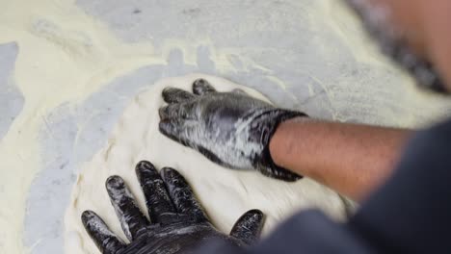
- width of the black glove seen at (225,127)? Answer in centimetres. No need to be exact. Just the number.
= 10
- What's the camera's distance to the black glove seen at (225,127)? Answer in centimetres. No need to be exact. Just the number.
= 98
